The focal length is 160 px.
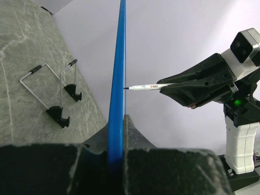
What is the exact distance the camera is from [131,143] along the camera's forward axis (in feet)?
0.26

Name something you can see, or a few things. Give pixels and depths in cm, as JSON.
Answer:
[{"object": "marker", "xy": [146, 86], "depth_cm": 26.6}]

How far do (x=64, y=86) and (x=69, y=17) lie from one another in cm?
40.6

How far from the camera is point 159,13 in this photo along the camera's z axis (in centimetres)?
70.3

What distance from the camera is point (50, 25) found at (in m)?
0.69

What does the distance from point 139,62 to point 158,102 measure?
0.21 meters

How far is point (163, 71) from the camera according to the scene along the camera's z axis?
0.73 m

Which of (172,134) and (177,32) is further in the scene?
(172,134)

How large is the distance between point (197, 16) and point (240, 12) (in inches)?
6.76

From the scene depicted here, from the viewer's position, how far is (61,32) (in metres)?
0.76

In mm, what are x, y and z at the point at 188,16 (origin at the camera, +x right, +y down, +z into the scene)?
(260, -358, 687)

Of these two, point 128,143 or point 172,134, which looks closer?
point 128,143

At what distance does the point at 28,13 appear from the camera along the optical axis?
22.78 inches

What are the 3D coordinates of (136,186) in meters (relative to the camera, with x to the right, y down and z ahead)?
(0.001, 0.016, 0.030)

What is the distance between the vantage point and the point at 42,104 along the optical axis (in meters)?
0.43

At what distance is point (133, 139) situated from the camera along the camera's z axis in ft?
0.28

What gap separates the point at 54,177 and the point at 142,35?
0.76 metres

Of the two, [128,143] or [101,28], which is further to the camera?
[101,28]
